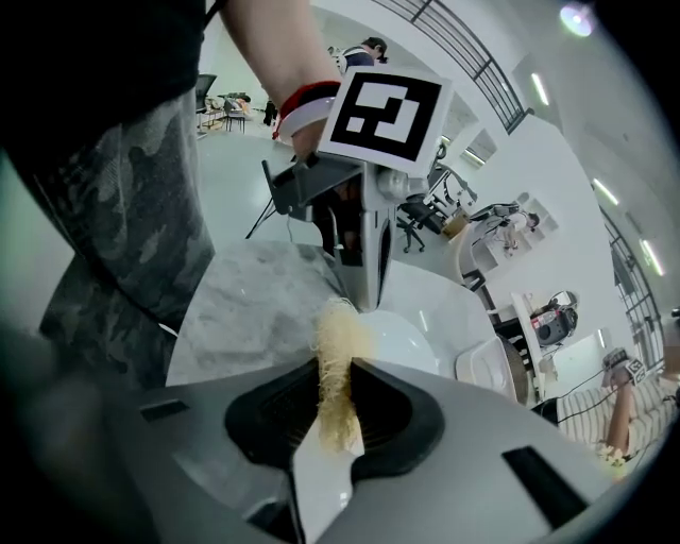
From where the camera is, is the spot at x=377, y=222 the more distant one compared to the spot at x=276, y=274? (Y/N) N.
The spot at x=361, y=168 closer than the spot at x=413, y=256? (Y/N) Y.
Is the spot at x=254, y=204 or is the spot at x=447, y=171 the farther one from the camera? spot at x=447, y=171
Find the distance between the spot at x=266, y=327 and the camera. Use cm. 13.3
